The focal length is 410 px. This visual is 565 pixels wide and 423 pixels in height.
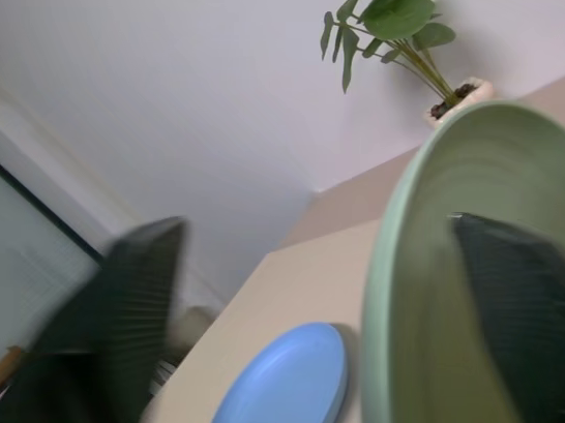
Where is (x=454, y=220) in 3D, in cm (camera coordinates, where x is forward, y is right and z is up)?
(9.6, 4.0, -0.2)

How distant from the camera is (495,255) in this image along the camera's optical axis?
85 millimetres

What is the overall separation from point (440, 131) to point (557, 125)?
0.066m

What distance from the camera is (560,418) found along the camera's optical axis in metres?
0.069

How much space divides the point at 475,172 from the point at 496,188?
1.3cm

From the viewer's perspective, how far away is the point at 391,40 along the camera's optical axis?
1.669 ft

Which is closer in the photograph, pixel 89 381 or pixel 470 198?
pixel 89 381

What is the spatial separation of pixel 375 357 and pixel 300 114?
0.773 meters

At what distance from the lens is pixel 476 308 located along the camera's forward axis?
0.090m

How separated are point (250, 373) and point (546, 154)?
16.97 inches

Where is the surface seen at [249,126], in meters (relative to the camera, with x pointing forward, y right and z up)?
(0.917, -0.073, 0.191)

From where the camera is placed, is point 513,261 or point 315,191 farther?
point 315,191

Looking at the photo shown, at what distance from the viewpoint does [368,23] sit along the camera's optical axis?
52.7cm

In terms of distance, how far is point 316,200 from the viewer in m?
0.958

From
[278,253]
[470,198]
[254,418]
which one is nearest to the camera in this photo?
[470,198]

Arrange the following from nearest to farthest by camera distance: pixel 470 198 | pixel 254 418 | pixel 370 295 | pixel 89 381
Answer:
1. pixel 89 381
2. pixel 370 295
3. pixel 470 198
4. pixel 254 418

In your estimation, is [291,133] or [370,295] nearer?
[370,295]

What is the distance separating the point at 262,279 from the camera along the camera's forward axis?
81.4 cm

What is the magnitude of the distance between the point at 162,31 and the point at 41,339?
926 millimetres

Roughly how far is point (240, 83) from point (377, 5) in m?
0.377

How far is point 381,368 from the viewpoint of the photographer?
7.9cm

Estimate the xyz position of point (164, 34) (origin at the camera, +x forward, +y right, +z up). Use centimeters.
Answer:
(86.9, -25.6, 38.3)

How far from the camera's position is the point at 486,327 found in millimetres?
87
